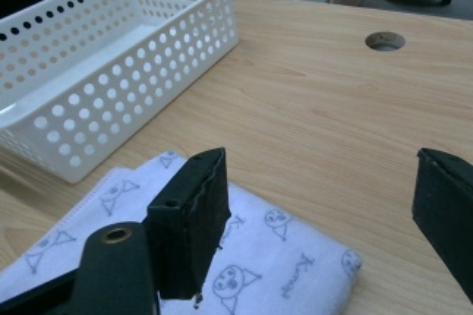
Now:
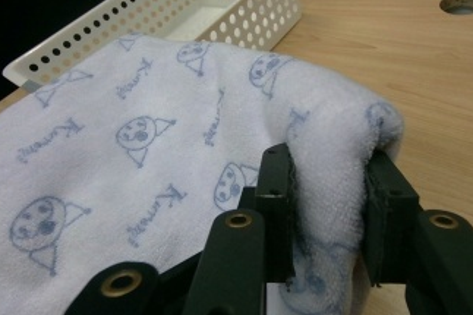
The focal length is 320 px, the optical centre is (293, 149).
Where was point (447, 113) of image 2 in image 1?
[363, 139]
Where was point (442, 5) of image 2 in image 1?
[368, 41]
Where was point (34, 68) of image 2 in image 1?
out of view
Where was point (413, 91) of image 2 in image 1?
[335, 117]
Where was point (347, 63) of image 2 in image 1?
[278, 88]
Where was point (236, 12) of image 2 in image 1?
[167, 31]
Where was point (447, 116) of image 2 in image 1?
[363, 142]
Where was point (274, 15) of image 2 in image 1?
[209, 38]
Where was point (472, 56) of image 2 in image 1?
[389, 88]
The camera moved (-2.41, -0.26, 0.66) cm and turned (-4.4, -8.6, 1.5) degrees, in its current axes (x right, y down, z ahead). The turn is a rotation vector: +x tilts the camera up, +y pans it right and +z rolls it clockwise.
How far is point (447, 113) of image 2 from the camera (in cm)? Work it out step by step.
In image 1: (363, 139)
Lens distortion: small
With the camera's turn undone = (363, 139) rotated by (4.4, 8.6, -1.5) degrees = (415, 111)
Disparity in x = 415 - 447 = -32 px
Pixels from centre = 415 - 293 = 122 px
Depth = (focal length · move right - pixels from centre · move ahead) / disparity = (320 · (-2.41) - 122 · 0.66) / (-32) = (-771.2 - 80.52) / (-32) = -851.72 / (-32) = 26.6 cm
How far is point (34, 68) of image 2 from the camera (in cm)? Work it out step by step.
In image 1: out of view, so can't triangulate
Estimated depth ≈ 36.0 cm
